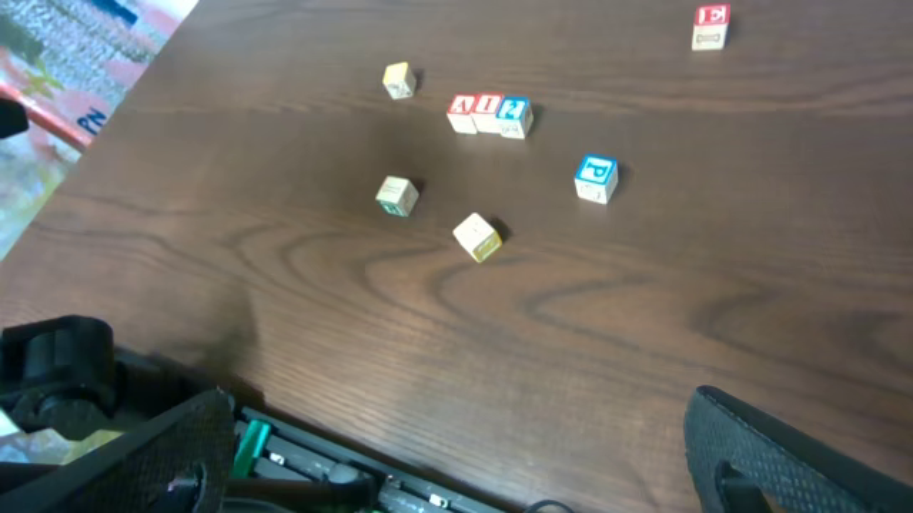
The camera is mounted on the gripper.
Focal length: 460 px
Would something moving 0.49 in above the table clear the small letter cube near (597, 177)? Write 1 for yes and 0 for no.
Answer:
0
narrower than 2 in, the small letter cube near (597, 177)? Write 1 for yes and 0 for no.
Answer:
1
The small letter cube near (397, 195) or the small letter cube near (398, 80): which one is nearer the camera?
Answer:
The small letter cube near (397, 195) is the nearer one.
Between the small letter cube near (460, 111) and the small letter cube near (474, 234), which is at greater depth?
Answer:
The small letter cube near (460, 111) sits farther back.
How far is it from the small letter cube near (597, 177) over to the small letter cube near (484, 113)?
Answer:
The distance is about 6 in.
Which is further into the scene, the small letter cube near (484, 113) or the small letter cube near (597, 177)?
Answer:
The small letter cube near (484, 113) is the more distant one.
